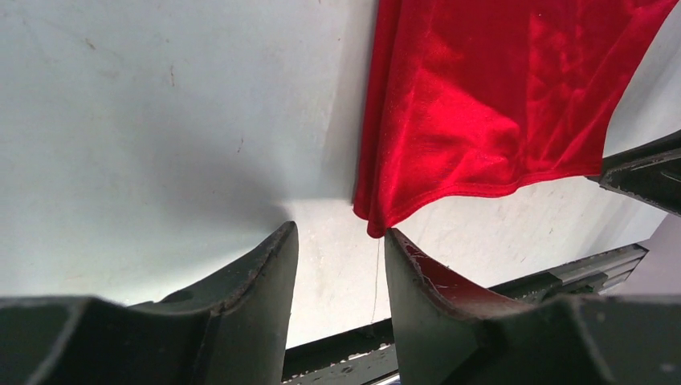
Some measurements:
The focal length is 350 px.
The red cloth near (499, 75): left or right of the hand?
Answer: right
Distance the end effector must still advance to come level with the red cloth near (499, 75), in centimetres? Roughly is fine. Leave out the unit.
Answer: 7
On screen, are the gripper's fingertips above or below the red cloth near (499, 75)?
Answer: below
